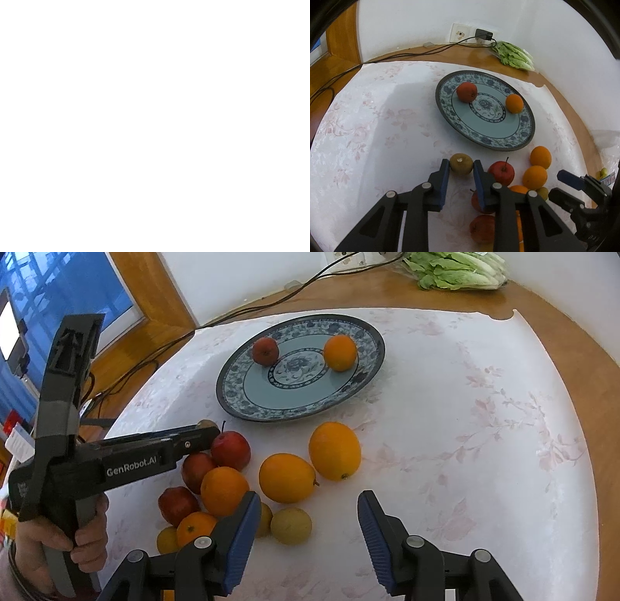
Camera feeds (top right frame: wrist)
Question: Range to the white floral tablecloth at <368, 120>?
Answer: about 132 mm

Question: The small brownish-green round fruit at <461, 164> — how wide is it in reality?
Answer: about 23 mm

